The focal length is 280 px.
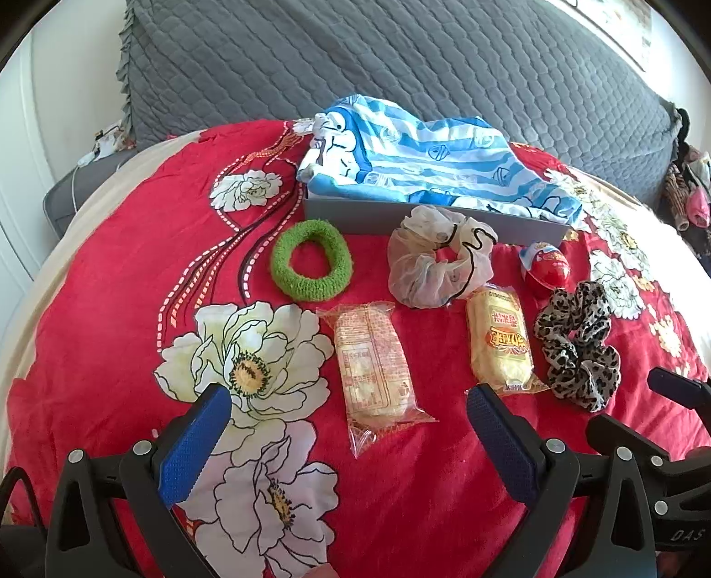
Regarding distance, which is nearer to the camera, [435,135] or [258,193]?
[258,193]

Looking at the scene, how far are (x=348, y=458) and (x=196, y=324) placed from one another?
0.455ft

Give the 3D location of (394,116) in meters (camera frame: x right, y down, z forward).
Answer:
(0.060, -0.264, 0.371)

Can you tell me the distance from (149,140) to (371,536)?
86.7cm

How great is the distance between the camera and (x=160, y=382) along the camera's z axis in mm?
141

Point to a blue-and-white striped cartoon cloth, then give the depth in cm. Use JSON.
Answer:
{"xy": [424, 151], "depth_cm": 39.7}

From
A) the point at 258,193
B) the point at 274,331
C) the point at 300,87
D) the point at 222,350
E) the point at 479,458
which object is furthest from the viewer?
the point at 300,87

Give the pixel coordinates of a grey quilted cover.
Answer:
(356, 60)

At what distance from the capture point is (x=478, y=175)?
37.8 cm

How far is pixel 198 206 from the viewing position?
271mm

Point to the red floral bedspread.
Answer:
[105,311]

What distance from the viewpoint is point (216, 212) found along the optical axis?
10.52 inches

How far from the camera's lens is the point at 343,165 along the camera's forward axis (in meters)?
0.356

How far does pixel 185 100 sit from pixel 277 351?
683 millimetres

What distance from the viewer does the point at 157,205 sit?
26.4 cm

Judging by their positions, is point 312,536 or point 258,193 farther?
point 258,193

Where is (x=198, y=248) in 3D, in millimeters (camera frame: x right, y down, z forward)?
(-144, -39, 230)

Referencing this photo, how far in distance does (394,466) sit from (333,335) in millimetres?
97

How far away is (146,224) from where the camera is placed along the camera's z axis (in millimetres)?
244

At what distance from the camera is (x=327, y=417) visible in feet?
0.484
